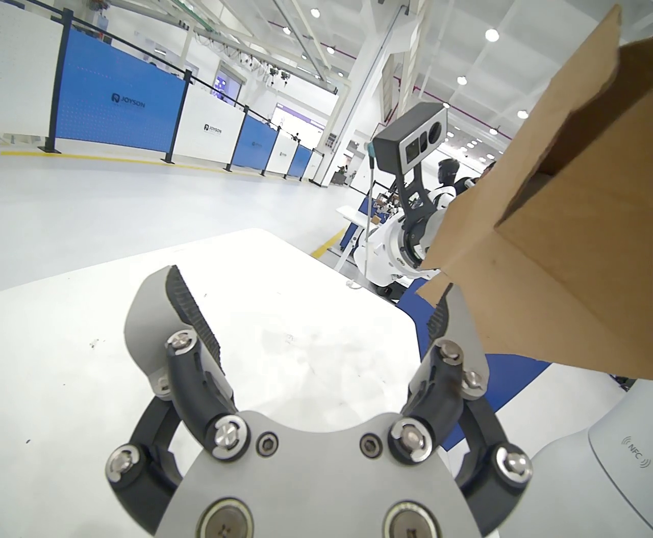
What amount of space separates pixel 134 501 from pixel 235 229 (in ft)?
8.646

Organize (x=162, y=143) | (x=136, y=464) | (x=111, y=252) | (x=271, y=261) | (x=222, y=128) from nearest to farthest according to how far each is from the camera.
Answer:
1. (x=136, y=464)
2. (x=271, y=261)
3. (x=111, y=252)
4. (x=162, y=143)
5. (x=222, y=128)

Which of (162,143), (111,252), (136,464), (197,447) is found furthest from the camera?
(162,143)

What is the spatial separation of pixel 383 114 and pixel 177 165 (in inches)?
228.66

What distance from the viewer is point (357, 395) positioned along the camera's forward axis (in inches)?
15.47

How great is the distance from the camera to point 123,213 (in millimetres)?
1792

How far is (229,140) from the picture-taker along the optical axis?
4.027 m

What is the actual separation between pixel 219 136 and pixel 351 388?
446.0 cm

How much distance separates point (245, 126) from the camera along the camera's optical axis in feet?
13.603

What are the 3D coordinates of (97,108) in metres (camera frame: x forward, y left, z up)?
(2.210, 2.172, 1.655)

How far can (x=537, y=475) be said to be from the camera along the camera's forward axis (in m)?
0.312

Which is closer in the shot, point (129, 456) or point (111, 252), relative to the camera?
point (129, 456)

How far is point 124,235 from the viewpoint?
159.0 cm

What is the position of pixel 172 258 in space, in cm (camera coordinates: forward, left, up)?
(47.4, 28.6, 3.5)

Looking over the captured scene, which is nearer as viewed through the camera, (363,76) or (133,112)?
(133,112)

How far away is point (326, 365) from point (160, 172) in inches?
133.02

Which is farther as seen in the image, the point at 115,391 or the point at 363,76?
the point at 363,76

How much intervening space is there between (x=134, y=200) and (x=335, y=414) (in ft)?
8.128

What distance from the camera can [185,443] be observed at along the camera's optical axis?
23.1cm

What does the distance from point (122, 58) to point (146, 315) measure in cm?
348.0

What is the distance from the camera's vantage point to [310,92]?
619.3 cm

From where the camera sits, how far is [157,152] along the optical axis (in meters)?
3.226

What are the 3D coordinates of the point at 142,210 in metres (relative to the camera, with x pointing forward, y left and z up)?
(1.946, 1.443, 0.536)
